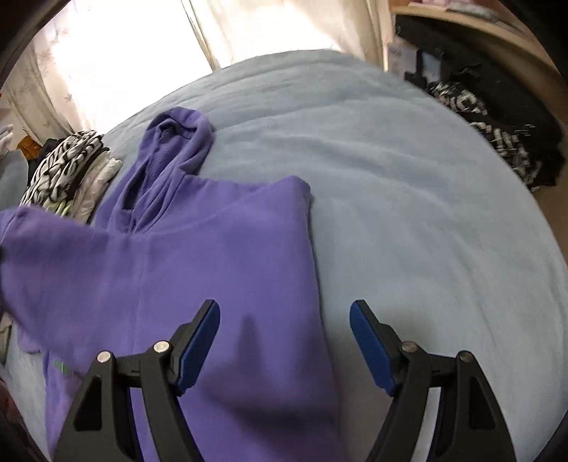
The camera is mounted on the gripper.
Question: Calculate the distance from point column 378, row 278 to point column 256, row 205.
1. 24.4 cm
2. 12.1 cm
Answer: 2.

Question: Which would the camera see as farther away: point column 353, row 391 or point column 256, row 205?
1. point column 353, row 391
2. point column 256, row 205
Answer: 2.

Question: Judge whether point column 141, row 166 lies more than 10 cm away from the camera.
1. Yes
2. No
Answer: 1.

